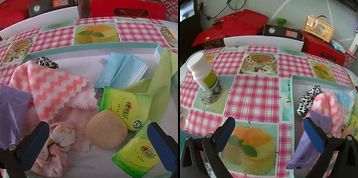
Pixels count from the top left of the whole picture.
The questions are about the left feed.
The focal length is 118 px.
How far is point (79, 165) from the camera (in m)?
0.135
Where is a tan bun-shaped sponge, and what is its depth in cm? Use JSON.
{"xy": [106, 131], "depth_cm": 12.8}
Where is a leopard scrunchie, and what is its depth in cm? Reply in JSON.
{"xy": [46, 63], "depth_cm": 19.1}
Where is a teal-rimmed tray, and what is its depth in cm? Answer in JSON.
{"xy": [177, 85], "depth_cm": 16.1}
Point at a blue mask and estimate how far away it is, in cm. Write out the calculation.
Location: (122, 71)
Opposite edges: (104, 66), (135, 82)
Apparent size = sqrt((135 - 104)^2 + (82 - 66)^2) = 35 px
Physical size: about 5.7 cm
Distance from the camera = focal length * physical size / apparent size = 118 * 5.7 / 35 = 19.2 cm
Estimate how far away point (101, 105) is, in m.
0.144
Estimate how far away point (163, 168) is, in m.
0.119
